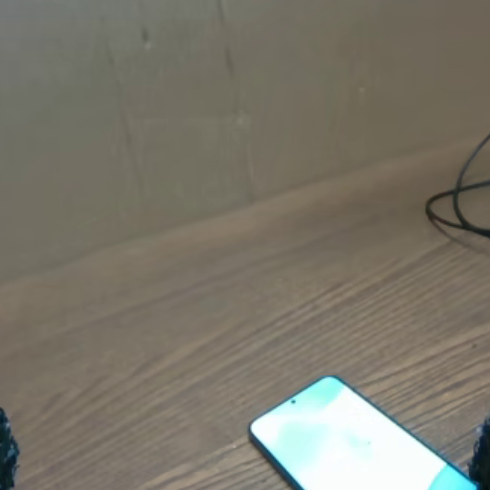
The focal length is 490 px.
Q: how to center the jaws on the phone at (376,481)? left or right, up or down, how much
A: right: 2.6 in; down: 6.0 in
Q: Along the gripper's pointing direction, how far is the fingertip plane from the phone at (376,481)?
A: about 4.6 in
